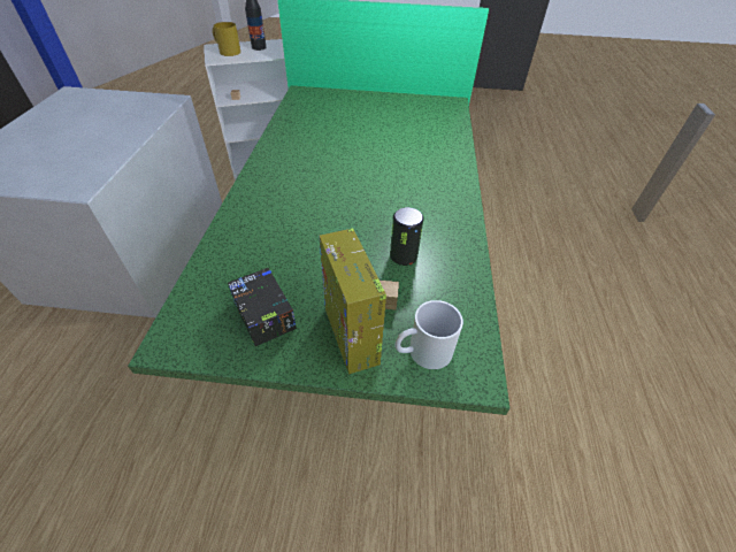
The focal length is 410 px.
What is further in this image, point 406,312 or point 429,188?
point 429,188

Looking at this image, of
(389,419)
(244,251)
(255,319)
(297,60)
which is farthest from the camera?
(297,60)

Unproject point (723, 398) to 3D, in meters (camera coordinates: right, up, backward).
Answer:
(1.325, -0.456, -1.514)

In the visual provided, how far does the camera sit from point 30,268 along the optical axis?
154.7cm

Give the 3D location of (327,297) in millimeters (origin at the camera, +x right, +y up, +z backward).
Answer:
(-78, -41, -779)

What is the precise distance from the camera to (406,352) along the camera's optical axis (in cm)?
75.2

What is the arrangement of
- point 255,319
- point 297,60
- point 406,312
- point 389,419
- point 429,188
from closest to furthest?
point 255,319 → point 406,312 → point 429,188 → point 389,419 → point 297,60

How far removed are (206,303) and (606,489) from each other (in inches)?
52.52

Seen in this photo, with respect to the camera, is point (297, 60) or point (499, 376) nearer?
point (499, 376)

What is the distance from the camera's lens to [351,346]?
0.682 m

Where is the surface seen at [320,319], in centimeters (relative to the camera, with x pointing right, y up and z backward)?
(-9.8, -8.8, -83.1)

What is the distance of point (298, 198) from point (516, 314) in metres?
1.127

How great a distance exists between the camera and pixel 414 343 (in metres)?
0.740

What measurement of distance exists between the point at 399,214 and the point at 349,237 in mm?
216

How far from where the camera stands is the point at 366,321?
645mm

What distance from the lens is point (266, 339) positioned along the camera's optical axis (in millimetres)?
785

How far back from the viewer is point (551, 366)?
1.591 meters

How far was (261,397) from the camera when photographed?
147.6 cm

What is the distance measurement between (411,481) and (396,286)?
0.782 metres

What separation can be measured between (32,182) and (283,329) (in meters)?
1.162

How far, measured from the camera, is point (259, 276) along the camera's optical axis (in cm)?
82.2

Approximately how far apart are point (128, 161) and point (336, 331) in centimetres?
115.5

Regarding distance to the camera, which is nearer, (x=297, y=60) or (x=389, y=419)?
(x=389, y=419)
